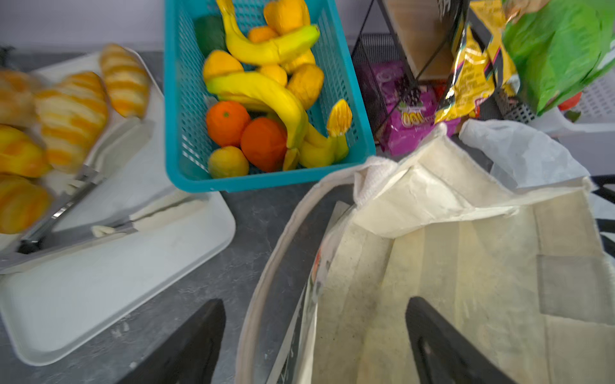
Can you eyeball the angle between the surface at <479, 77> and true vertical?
roughly 64°
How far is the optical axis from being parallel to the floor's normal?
roughly 20°
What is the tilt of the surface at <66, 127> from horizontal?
roughly 23°
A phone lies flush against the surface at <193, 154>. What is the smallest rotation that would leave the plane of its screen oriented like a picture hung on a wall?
roughly 12°
